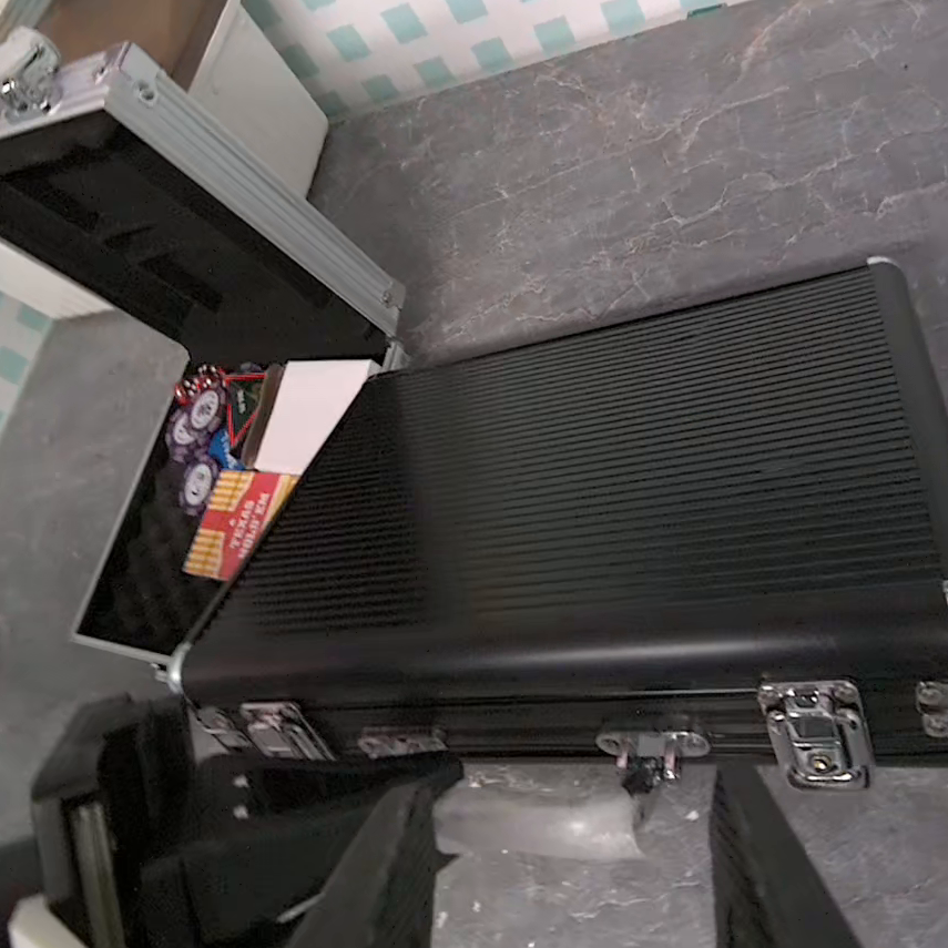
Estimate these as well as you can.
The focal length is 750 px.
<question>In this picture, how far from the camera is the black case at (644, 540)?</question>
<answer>235 millimetres</answer>
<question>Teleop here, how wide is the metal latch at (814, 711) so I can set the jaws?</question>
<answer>24 millimetres</answer>
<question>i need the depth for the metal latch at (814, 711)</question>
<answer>192 millimetres</answer>
